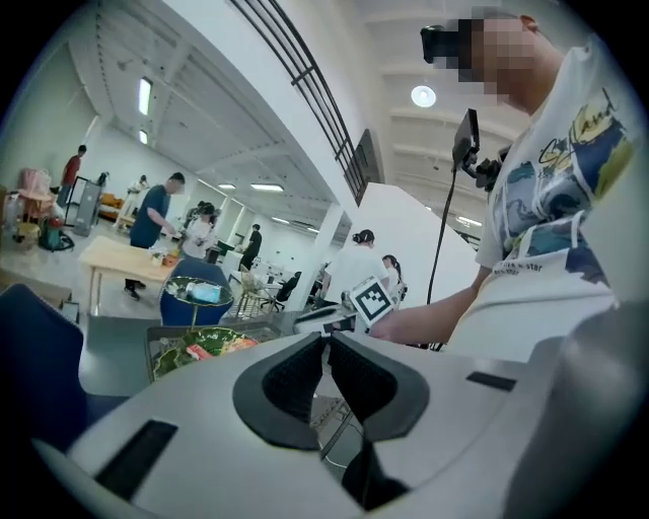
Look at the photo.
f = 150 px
> Measure how far the bowl at (208,350) and the point at (250,282) are from each other. Reply in plain English.
About 1.45 metres, straight-line.
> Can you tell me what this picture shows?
A fisheye view over a gripper in a large, bright white indoor space, with a person in a printed white T-shirt close by on the right, a leafy green dish on a surface ahead, and several people standing or working around tables in the background.
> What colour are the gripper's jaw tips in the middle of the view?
Black
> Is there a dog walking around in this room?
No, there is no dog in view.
